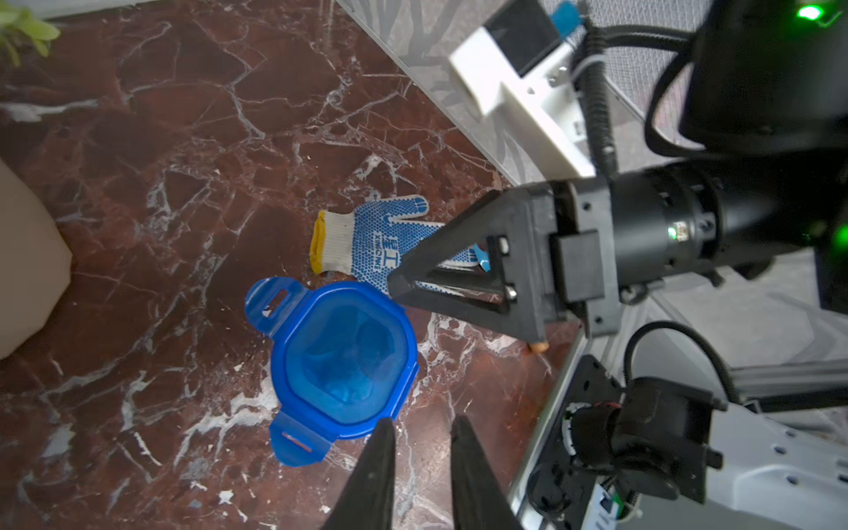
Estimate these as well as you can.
[request] Find the true width of the blue lid at (346, 350). Answer in centimeters. Return JSON.
[reply] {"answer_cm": 8.4}
[request] How far from the blue lid at (346, 350) is the blue-dotted glove at (363, 241) in centimeters? Return JSON.
[reply] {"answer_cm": 20.4}
[request] Give the depth of the blue-dotted glove relative to the camera. Answer in centimeters. Return JSON.
[reply] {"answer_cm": 36.6}
